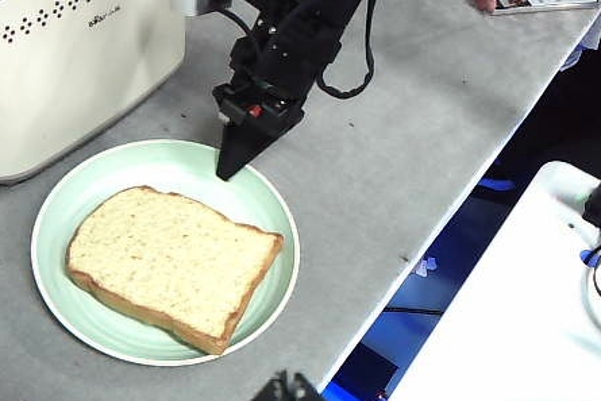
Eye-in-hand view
Operator: To slide the plate @ (172, 166) away from the centre of the photo, which side of it should I push, left or right?
Robot: Right.
Operator: If you flipped this picture across its horizontal axis, on which side of the brown crust @ (211, 343) would the toaster @ (3, 51) be: right or left?
Robot: Left.
Operator: Suppose a coordinate system puts the toaster @ (3, 51) at a lower x than the bread @ (162, 258). Toward which image side, left or right, does x increase?
Robot: Right.
